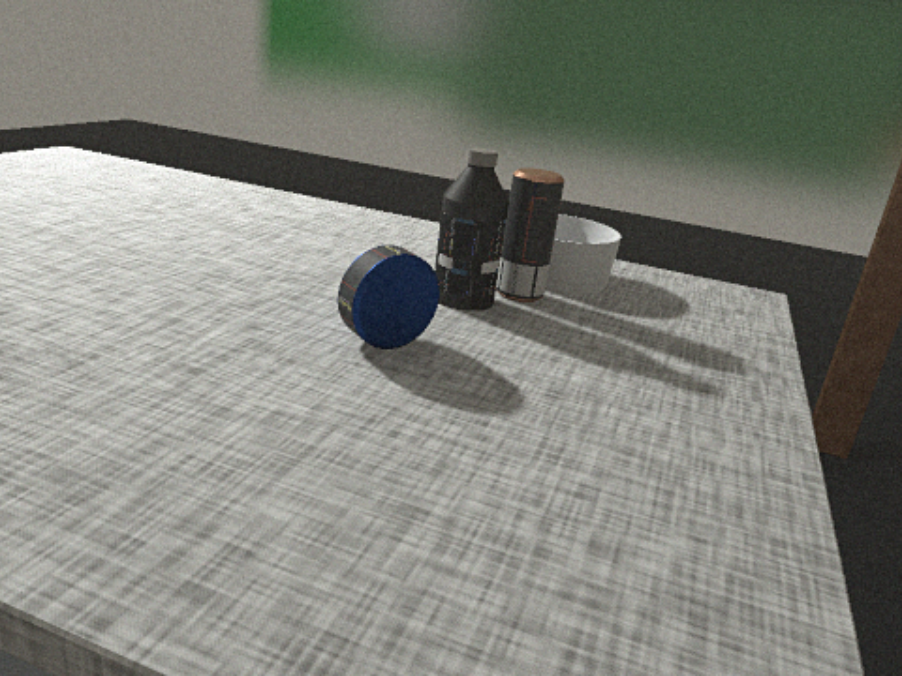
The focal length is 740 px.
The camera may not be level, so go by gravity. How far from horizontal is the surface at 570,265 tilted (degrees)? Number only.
85
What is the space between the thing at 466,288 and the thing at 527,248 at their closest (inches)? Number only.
0.5
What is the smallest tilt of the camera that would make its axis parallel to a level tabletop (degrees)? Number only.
22
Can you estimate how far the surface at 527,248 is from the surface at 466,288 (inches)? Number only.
3.2
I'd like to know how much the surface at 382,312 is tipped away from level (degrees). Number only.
90
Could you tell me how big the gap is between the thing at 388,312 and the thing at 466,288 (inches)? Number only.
3.1
